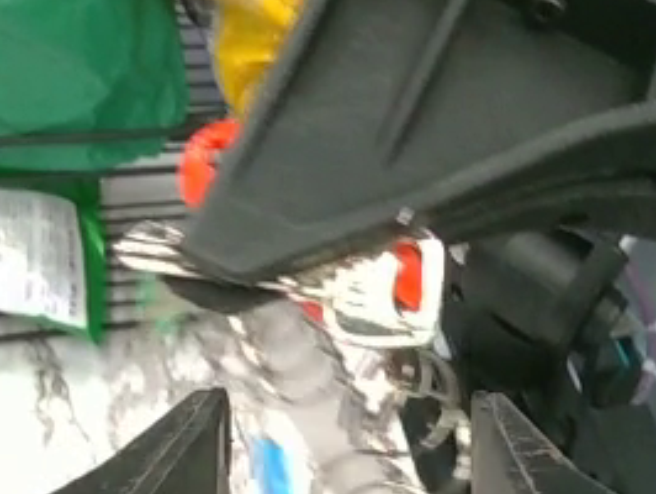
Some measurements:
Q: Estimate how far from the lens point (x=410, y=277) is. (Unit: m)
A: 0.165 meters
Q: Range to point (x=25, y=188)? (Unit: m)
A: 0.544 meters
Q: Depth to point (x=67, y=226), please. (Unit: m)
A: 0.557 meters
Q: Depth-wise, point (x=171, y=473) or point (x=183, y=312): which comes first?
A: Point (x=171, y=473)
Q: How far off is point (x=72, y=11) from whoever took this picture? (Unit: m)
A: 0.436 meters
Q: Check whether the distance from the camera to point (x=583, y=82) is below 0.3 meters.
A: Yes
